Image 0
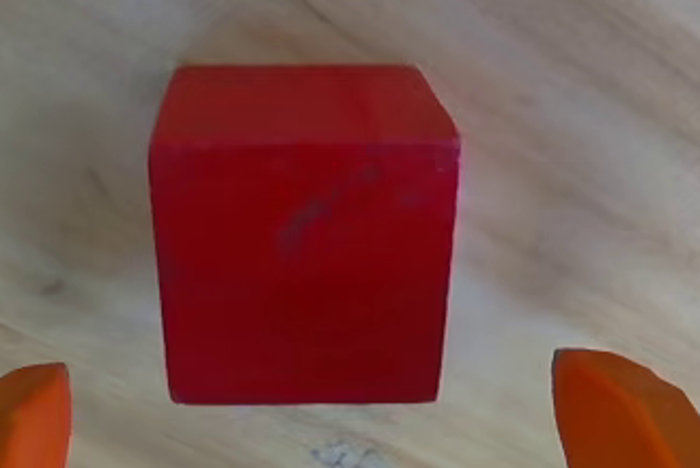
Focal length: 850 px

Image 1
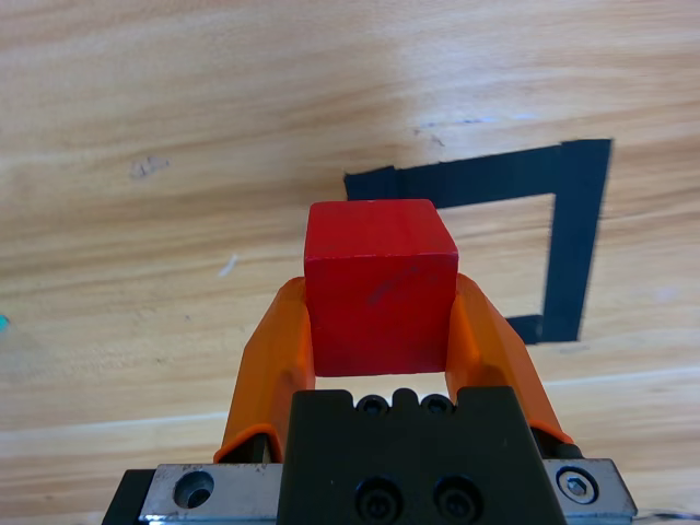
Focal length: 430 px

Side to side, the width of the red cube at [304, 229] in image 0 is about 1.5 inches.
